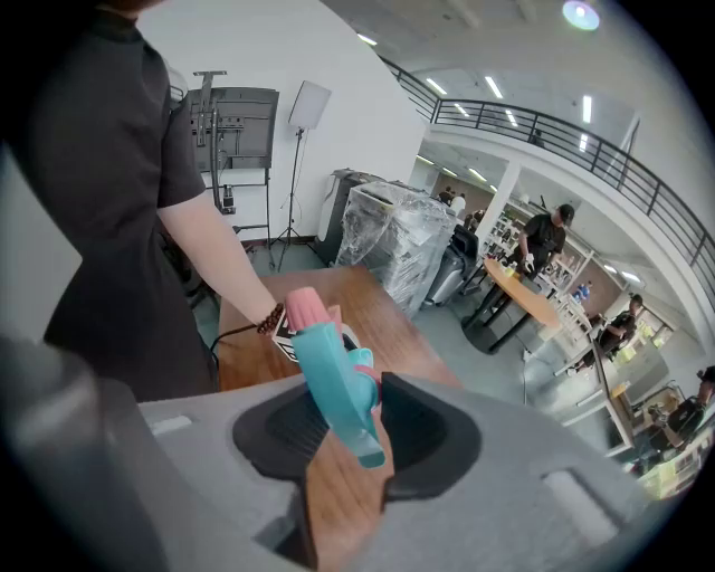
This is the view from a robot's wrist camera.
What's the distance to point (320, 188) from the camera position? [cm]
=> I'd say 174.9 cm.
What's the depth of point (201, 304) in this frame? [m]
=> I'd say 1.126 m.
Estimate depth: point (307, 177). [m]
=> Around 1.602 m.
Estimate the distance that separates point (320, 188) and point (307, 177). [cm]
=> My estimate is 19.3 cm.
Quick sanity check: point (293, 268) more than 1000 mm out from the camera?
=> Yep.
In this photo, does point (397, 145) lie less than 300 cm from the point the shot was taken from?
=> Yep.
